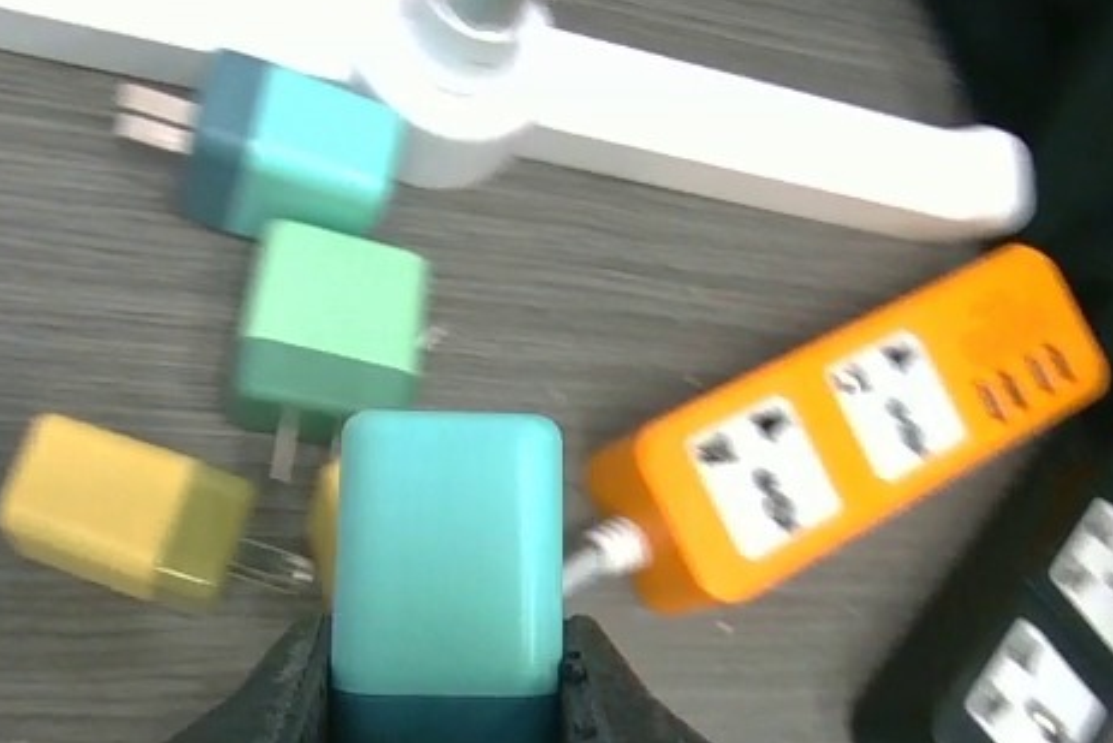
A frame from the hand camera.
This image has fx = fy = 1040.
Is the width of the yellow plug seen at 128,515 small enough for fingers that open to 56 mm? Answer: yes
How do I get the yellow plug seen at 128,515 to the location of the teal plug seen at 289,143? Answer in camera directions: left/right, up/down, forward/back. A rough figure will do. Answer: 27 mm to the right, then 82 mm up, then 28 mm forward
